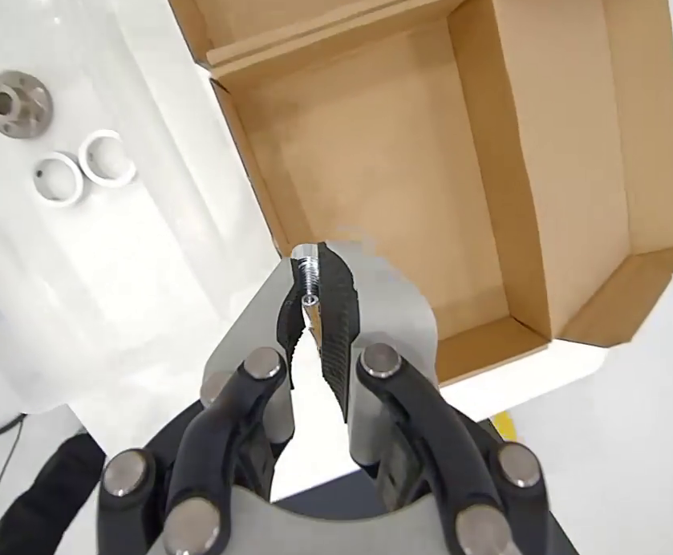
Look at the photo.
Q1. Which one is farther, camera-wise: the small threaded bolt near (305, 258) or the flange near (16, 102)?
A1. flange

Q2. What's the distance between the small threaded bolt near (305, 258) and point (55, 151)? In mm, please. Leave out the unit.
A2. 329

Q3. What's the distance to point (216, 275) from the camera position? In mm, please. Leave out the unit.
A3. 384

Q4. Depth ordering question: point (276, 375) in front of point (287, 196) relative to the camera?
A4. yes

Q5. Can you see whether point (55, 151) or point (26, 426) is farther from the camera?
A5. point (26, 426)

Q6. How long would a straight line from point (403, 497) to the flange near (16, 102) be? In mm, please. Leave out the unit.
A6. 400

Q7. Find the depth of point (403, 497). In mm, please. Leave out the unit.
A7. 81

